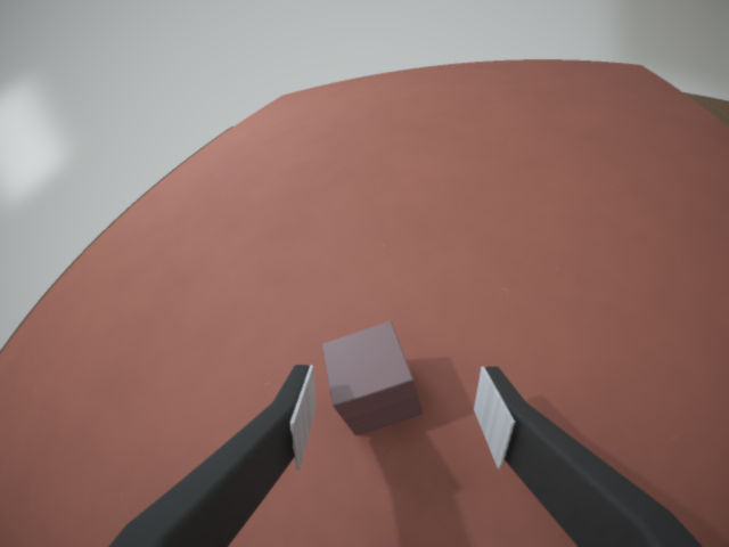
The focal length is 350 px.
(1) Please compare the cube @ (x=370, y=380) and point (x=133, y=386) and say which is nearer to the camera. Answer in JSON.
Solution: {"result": "cube @ (x=370, y=380)"}
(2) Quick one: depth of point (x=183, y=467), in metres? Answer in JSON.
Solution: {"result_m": 0.148}
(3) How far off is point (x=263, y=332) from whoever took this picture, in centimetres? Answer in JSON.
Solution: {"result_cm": 20.9}
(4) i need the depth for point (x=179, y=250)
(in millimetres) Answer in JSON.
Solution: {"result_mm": 328}
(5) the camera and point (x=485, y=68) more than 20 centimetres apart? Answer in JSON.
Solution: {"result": true}
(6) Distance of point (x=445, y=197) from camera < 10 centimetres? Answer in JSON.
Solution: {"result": false}
